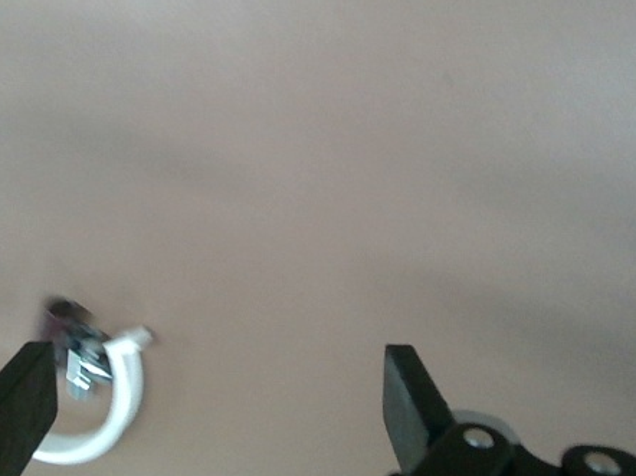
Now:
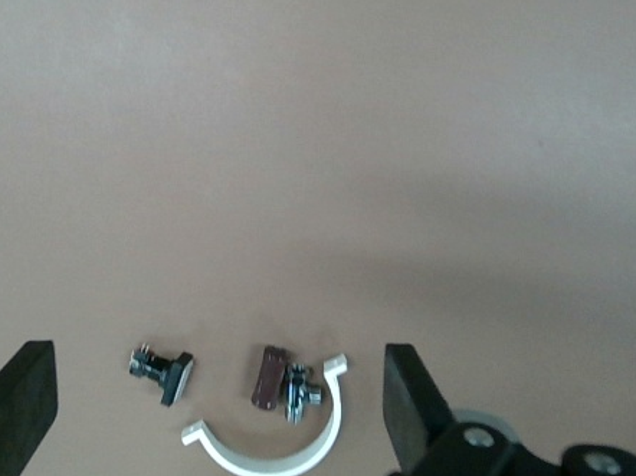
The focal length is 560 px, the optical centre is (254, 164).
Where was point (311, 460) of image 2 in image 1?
[93, 448]
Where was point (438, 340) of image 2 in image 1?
[268, 334]
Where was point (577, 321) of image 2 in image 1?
[466, 348]
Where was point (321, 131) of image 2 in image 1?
[143, 28]
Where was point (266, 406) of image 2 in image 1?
hidden
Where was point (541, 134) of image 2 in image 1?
[449, 66]
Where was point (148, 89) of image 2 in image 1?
out of view
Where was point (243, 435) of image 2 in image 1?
hidden
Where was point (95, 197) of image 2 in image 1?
out of view
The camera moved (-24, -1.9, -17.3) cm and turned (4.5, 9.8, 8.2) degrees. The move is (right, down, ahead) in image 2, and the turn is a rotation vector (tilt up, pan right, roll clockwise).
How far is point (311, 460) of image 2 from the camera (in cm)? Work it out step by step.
In image 1: (93, 448)
Lens distortion: small
Without the rotation = (93, 448) rotated by (-4.5, -9.8, -8.2) degrees = (24, 556)
Parallax in x = 24 − 311 = -287 px
Pixels from centre = 24 − 254 = -230 px
Depth = (focal length × move right − pixels from centre × move ahead) ÷ parallax = (560 × (-24) − (-230) × (-17.3)) ÷ (-287) = (-13440 − 3979) ÷ (-287) = -17419 ÷ (-287) = 60.7 cm
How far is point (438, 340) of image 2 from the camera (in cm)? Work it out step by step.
In image 1: (268, 334)
Lens distortion: small
Without the rotation = (268, 334) rotated by (-4.5, -9.8, -8.2) degrees = (199, 388)
Parallax in x = 199 − 438 = -239 px
Pixels from centre = 199 − 254 = -55 px
Depth = (focal length × move right − pixels from centre × move ahead) ÷ parallax = (560 × (-24) − (-55) × (-17.3)) ÷ (-239) = (-13440 − 951.5) ÷ (-239) = -14391.5 ÷ (-239) = 60.2 cm
